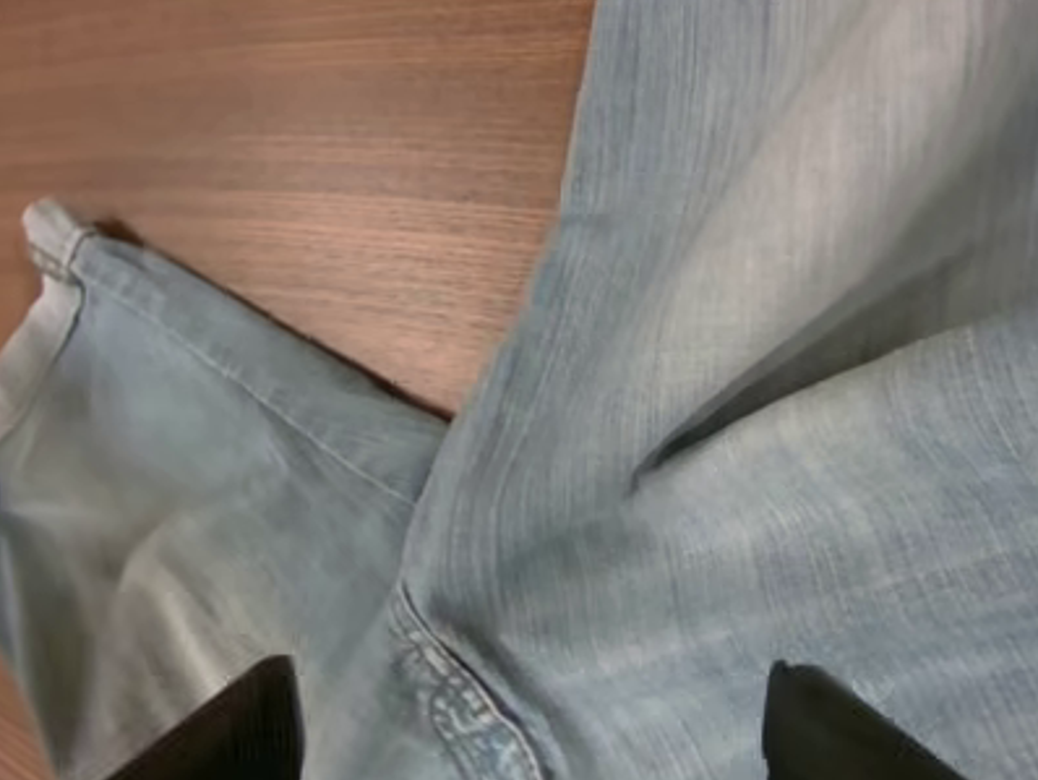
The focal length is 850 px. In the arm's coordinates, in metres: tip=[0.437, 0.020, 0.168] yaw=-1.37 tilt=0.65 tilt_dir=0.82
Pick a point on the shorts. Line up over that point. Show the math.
Shorts: pixel (822, 369)
Spot straight below the gripper: (786, 555)
Error right in the image ≈ 0.011 m
Error up in the image ≈ 0.056 m
Image right, in the arm's axes = (cos(yaw), sin(yaw)) = (cos(-1.37), sin(-1.37)) = (0.199, -0.980)
Image up, in the arm's axes = (-sin(yaw), cos(yaw)) = (0.980, 0.199)
Move = error right · image right + error up · image up = 0.011 · (0.199, -0.980) + 0.056 · (0.980, 0.199) = (0.057, 0.000) m
Target = tip + move = (0.437, 0.020) + (0.057, 0.000) = (0.494, 0.020) m
Length of the move = √(0.057² + 0.000²) = 0.057 m
Already lined up (within 0.02 m)? 0.057 ≥ 0.02, so no
